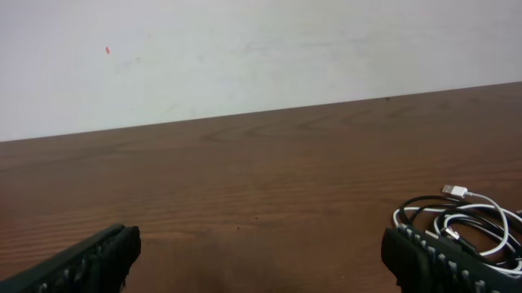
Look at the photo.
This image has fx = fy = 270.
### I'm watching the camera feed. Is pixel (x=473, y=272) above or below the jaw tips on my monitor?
below

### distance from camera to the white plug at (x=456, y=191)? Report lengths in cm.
33.9

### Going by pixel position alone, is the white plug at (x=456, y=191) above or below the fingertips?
above

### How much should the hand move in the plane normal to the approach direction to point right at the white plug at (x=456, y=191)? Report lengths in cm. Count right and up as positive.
+25.0, -12.9

